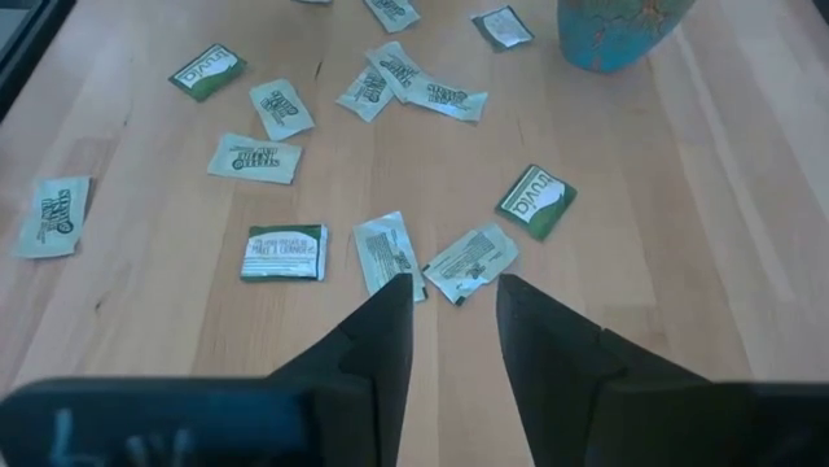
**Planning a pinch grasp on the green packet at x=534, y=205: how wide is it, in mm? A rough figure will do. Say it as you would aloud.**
Forty millimetres

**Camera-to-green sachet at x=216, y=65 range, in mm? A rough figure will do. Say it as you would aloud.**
Three hundred forty-five millimetres

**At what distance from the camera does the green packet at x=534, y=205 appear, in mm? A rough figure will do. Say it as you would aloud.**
Two hundred ninety-five millimetres

